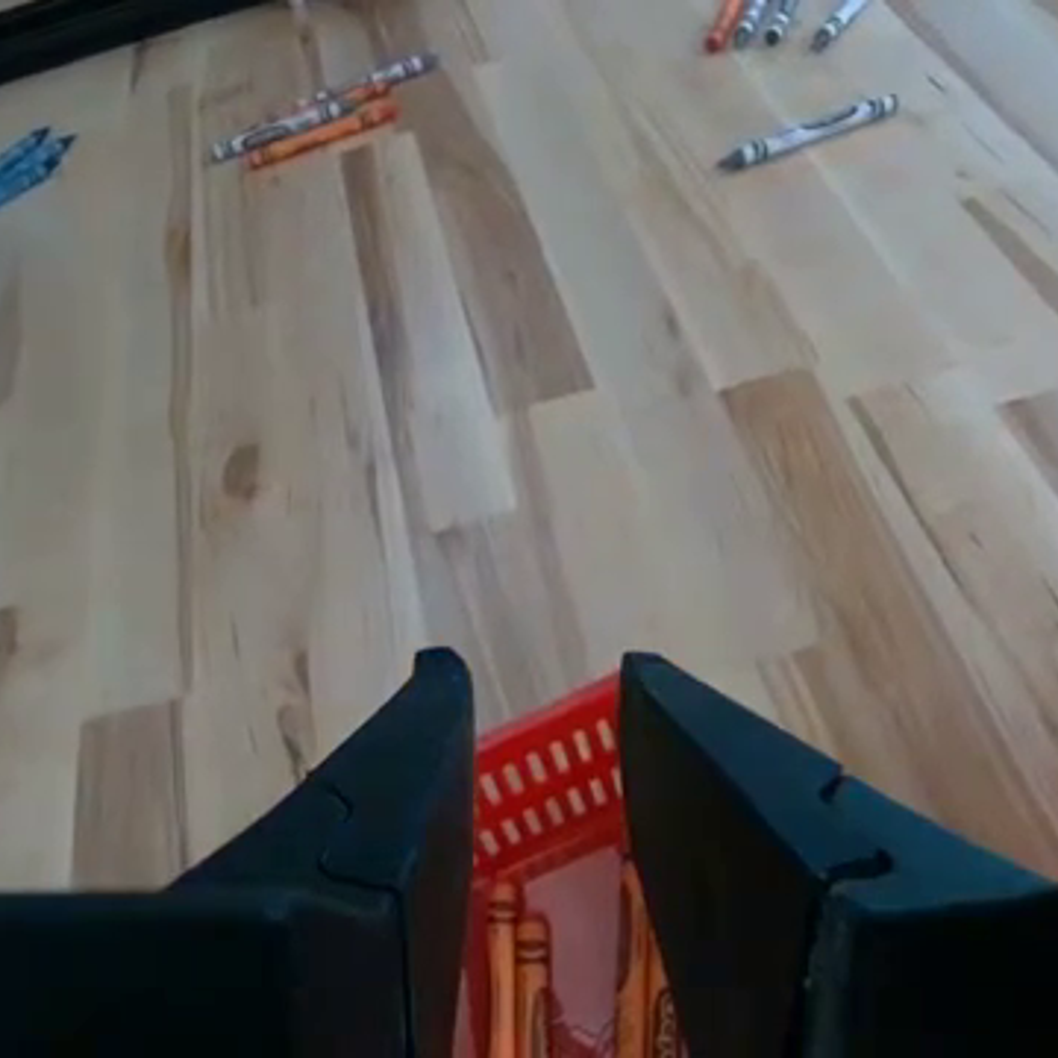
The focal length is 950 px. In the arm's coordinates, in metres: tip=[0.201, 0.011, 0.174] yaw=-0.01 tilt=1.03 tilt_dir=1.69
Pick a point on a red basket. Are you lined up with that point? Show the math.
Red basket: pixel (551, 794)
Going straight down, the gripper lands at: (661, 1015)
Gap right in the picture ≈ -0.023 m
Gap up in the picture ≈ 0.052 m
Picture right, in the arm's axes = (cos(yaw), sin(yaw)) = (cos(-0.01), sin(-0.01)) = (1.000, -0.010)
Picture up, in the arm's axes = (-sin(yaw), cos(yaw)) = (0.010, 1.000)
Move = gap right × picture right + gap up × picture up = -0.023 × (1.000, -0.010) + 0.052 × (0.010, 1.000) = (-0.022, 0.052) m
Goal = tip + move = (0.201, 0.011) + (-0.022, 0.052) = (0.179, 0.063) m
Distance to move = √((-0.022)² + 0.052²) = 0.056 m
Lined up (within 0.02 m)? 0.056 ≥ 0.02, so no
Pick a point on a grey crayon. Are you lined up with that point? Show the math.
Grey crayon: pixel (856, 116)
Going straight down, the gripper lands at: (661, 1015)
Gap right in the picture ≈ 0.143 m
Gap up in the picture ≈ 0.386 m
Picture right, in the arm's axes = (cos(yaw), sin(yaw)) = (cos(-0.01), sin(-0.01)) = (1.000, -0.010)
Picture up, in the arm's axes = (-sin(yaw), cos(yaw)) = (0.010, 1.000)
Move = gap right × picture right + gap up × picture up = 0.143 × (1.000, -0.010) + 0.386 × (0.010, 1.000) = (0.147, 0.385) m
Goal = tip + move = (0.201, 0.011) + (0.147, 0.385) = (0.348, 0.396) m
Distance to move = √(0.147² + 0.385²) = 0.412 m
Lined up (within 0.02 m)? 0.412 ≥ 0.02, so no
